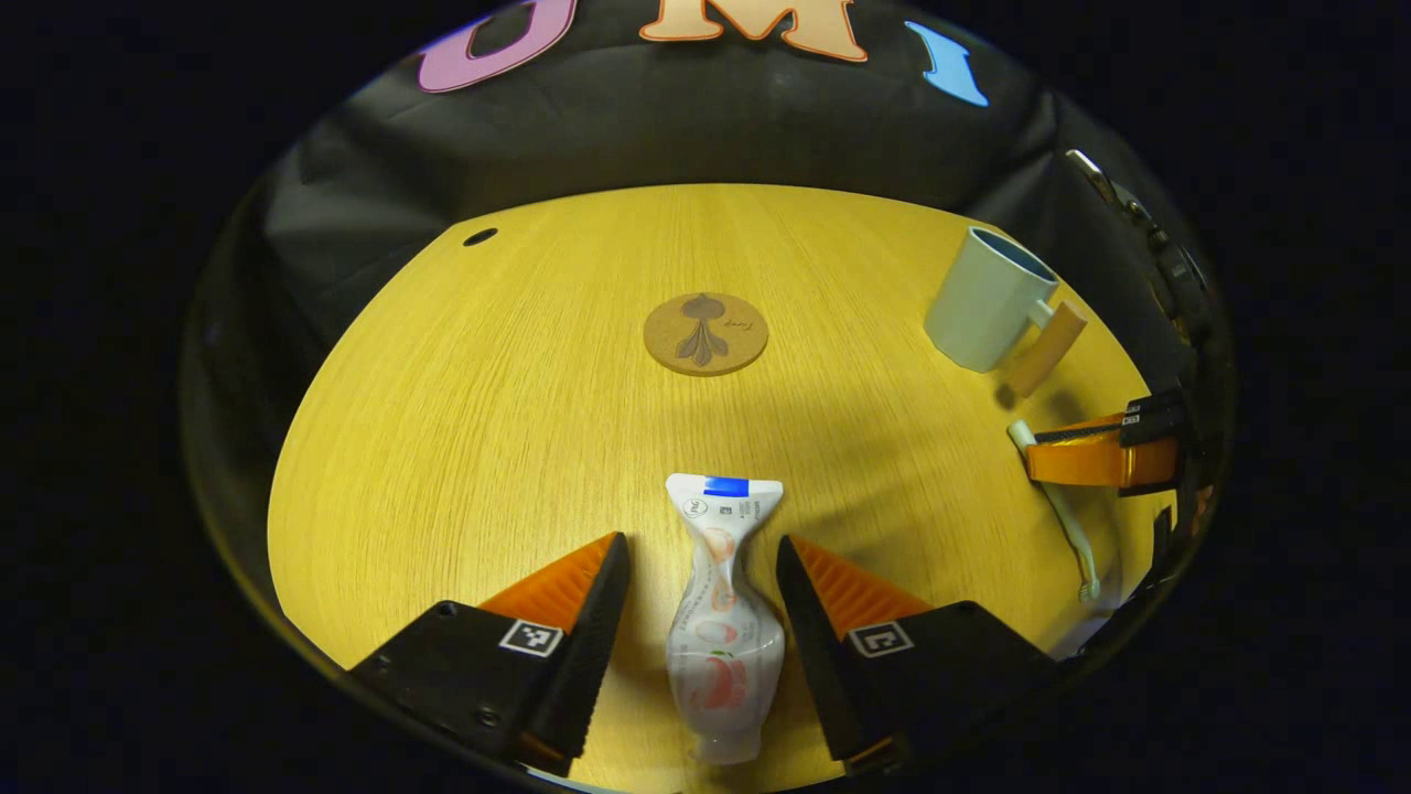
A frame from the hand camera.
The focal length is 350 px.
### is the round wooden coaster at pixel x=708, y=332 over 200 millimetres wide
Nope.

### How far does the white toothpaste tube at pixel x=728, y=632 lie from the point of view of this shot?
~10.0 centimetres.

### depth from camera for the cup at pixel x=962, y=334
~18.8 centimetres.

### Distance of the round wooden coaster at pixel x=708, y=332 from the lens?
~21.1 centimetres.

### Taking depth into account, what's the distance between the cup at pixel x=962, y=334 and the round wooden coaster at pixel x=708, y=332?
~17.3 centimetres.

